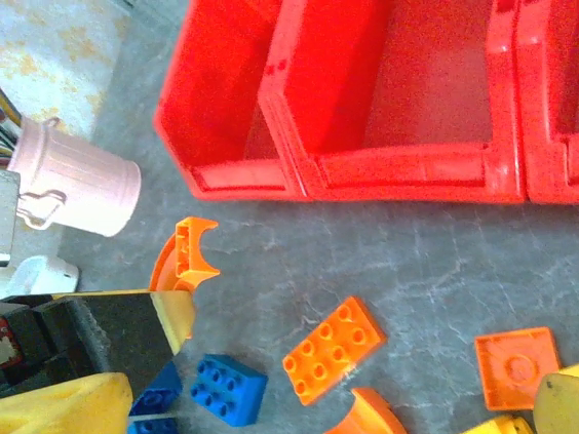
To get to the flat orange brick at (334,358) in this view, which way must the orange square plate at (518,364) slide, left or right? left
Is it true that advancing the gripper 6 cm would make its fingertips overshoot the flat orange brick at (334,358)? no
